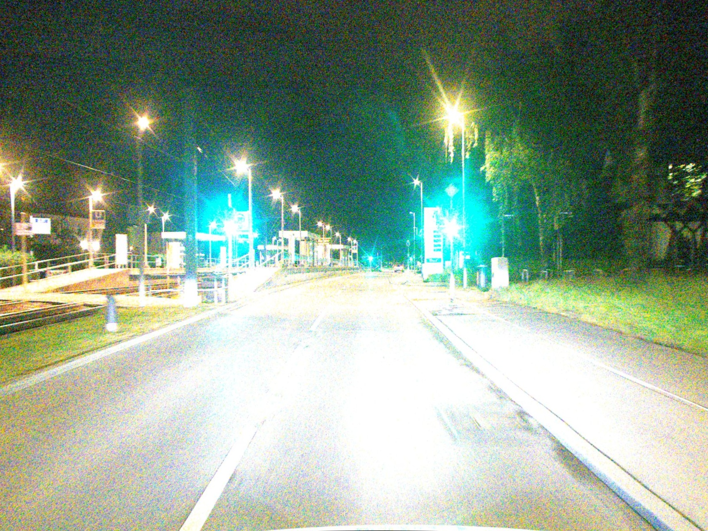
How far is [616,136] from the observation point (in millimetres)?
25701

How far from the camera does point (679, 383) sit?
8.00 meters

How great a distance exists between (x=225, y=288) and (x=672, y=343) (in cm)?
1429

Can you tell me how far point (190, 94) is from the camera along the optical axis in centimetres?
1980

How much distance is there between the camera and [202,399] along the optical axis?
7.47 m

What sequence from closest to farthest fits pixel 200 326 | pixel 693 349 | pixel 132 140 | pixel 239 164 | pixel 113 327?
pixel 693 349 → pixel 113 327 → pixel 200 326 → pixel 132 140 → pixel 239 164

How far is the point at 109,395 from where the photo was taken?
7.51m

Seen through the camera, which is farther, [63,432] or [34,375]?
[34,375]

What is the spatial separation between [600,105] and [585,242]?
20.3 metres

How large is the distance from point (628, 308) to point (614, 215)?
40.7 metres

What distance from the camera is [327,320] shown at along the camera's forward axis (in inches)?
679

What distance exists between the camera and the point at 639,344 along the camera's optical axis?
36.9ft

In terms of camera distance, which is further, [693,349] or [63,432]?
[693,349]

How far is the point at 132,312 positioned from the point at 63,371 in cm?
912

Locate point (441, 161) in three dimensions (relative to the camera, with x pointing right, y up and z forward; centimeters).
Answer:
(632, 715, 5148)

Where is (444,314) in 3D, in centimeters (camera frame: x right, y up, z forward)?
(230, -119, 1814)

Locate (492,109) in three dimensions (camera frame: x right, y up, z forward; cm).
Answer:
(697, 745, 3569)

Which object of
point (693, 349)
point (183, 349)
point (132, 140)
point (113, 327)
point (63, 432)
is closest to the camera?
point (63, 432)

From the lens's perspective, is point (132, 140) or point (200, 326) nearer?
point (200, 326)

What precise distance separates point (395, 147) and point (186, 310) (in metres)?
33.7

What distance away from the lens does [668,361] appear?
9.56 metres

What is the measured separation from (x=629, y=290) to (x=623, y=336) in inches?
82.8

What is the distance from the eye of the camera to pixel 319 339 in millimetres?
13224
